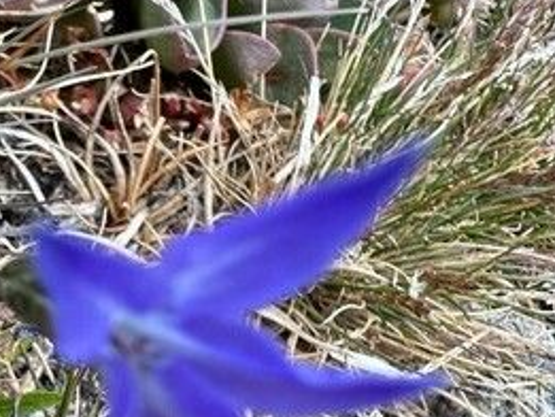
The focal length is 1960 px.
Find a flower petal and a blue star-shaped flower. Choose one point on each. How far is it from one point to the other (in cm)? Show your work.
Flower petal: at (292, 377), depth ≈ 12.0 cm
Blue star-shaped flower: at (209, 371), depth ≈ 12.2 cm
Offset in the image plane ≈ 0.5 cm
Depth offset = 12.2 − 12.0 = 0.2 cm
Straight-line distance = √(offset in the image plane² + depth offset²) = √(0.5² + 0.2²) = 0.5 cm
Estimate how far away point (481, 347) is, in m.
0.229
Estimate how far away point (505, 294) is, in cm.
23.1
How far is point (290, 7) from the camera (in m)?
0.218
